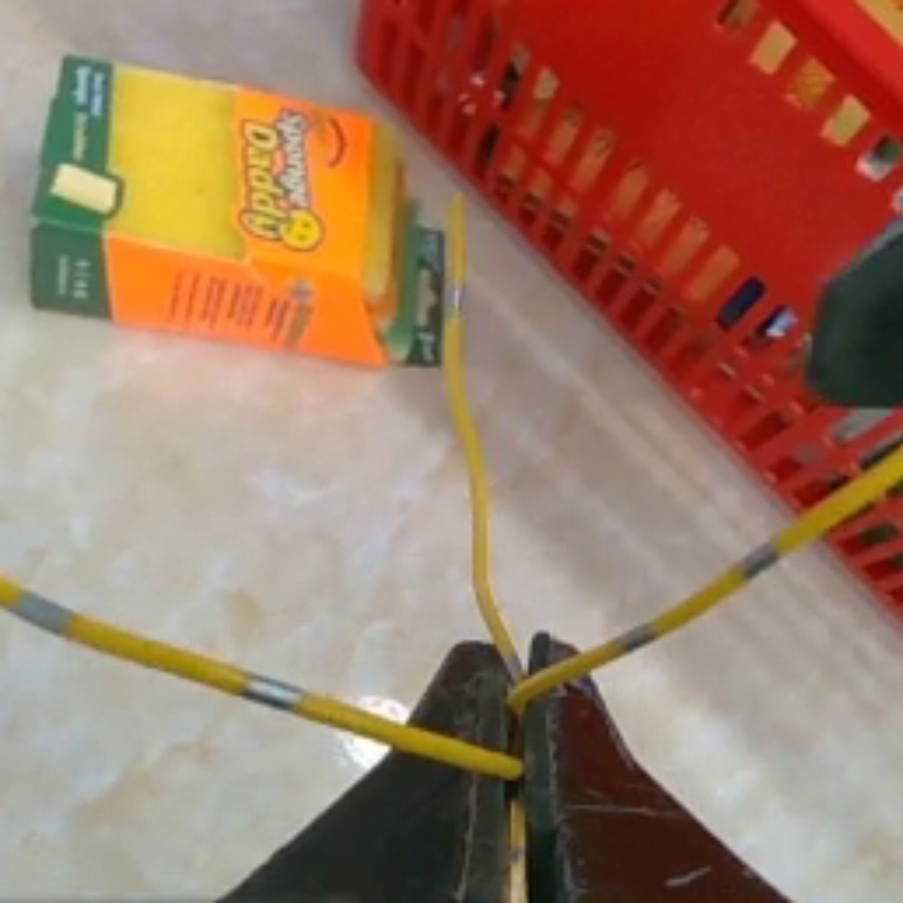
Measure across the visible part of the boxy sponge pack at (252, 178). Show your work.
Physical size ~ 9.2 cm
Endpoints: (223, 336), (269, 92)
Size in the image = sqrt((269 - 223)**2 + (336 - 92)**2) = 248 px
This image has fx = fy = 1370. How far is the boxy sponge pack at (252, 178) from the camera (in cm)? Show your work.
Distance from the camera = focal length * physical size / size in the image = 1370 * 9.2 / 248 = 50.8 cm
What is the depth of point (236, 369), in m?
0.539
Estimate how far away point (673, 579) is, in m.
0.567
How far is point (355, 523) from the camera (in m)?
0.533
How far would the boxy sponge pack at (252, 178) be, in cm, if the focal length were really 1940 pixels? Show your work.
Distance from the camera = focal length * physical size / size in the image = 1940 * 9.2 / 248 = 72.0 cm
